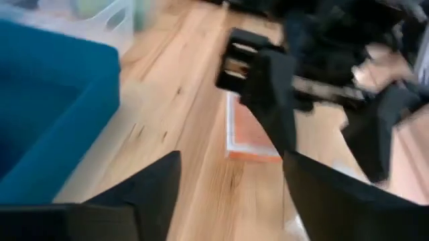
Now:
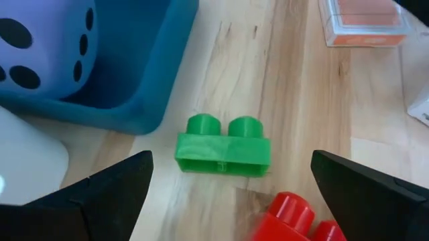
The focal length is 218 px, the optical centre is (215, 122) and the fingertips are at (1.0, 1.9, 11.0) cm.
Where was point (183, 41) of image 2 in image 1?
[94, 131]
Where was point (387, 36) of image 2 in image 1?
[269, 157]
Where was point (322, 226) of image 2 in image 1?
out of view
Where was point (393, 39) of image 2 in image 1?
[274, 160]
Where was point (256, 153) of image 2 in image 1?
out of view
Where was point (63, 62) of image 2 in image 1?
out of view
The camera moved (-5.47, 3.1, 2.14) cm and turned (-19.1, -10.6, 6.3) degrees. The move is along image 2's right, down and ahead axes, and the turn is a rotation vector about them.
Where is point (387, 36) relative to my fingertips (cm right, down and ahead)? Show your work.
In image 1: (269, 157)
Lens distortion: small
With the camera's turn undone = (269, 157) rotated by (19.1, 10.6, -6.3) degrees = (315, 74)
Shift in x = 315 − 387 = -72 px
Pixels from centre = 315 − 215 = 100 px
Depth = (focal length × move right − pixels from centre × move ahead) ÷ shift = (218 × (-5.47) − 100 × 2.14) ÷ (-72) = (-1192.46 − 214) ÷ (-72) = -1406.46 ÷ (-72) = 19.5 cm
Right of the camera ≈ 15.6 cm
Down from the camera ≈ -7.8 cm
Offset = (right, down, depth) − fingertips = (15.6, -7.8, 19.5) − (1.0, 1.9, 11.0) = (14.6, -9.7, 8.5) cm
If I closed now, would that point be between the fingertips? no
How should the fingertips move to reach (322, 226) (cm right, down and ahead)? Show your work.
In image 1: out of view, so can't triangulate
Estimated depth ≈ 14.0 cm
Right of the camera ≈ 7.0 cm
Down from the camera ≈ 6.8 cm
Offset = (right, down, depth) − fingertips = (7.0, 6.8, 14.0) − (1.0, 1.9, 11.0) = (6.0, 4.9, 3.0) cm
If I closed now, would that point be between the fingertips? no
